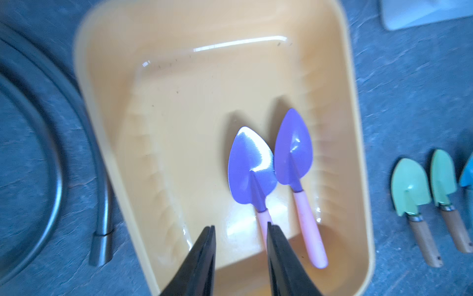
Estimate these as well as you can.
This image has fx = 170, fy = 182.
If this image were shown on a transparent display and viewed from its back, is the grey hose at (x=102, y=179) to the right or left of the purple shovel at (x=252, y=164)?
Right.

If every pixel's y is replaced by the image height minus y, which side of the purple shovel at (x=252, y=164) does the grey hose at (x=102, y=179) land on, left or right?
Left.

